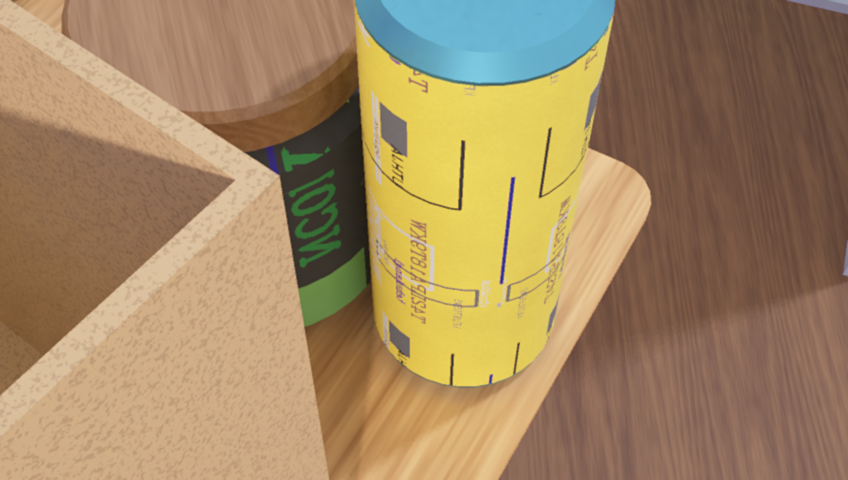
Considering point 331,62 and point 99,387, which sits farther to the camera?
point 331,62

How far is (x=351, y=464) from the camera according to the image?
312 millimetres

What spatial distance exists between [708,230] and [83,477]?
1.173 m

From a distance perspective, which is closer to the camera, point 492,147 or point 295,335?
point 295,335

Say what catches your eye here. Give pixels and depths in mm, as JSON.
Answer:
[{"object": "can", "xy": [474, 172], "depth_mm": 240}]

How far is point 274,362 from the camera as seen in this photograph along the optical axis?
0.609 feet

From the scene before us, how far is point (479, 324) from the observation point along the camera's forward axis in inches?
11.51

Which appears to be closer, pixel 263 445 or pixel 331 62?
pixel 263 445

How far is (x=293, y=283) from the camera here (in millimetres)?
176

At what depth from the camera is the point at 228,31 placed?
269 mm

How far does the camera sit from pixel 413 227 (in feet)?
0.866

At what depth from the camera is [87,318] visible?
14.2 cm

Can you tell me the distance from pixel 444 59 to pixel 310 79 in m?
0.053

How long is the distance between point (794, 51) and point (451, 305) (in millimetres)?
1250

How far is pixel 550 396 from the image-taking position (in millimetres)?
1153

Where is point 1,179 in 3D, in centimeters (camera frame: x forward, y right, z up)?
(22.9, -8.4, 1.2)

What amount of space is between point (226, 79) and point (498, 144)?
69 millimetres

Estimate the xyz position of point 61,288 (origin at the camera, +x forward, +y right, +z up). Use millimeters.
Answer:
(259, -82, -11)
